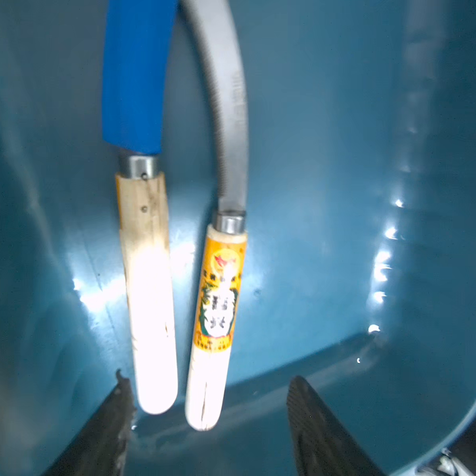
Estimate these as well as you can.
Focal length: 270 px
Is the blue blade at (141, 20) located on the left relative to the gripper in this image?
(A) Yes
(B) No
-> A
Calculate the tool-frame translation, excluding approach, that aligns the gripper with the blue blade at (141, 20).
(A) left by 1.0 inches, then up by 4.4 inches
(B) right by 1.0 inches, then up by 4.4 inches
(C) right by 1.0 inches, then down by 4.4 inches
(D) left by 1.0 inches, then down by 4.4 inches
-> A
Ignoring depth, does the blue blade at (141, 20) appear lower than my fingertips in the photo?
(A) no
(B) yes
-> A
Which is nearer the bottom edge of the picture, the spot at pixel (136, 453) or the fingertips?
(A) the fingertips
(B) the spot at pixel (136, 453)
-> B
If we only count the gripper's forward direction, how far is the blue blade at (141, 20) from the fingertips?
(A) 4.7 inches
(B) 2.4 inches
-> B
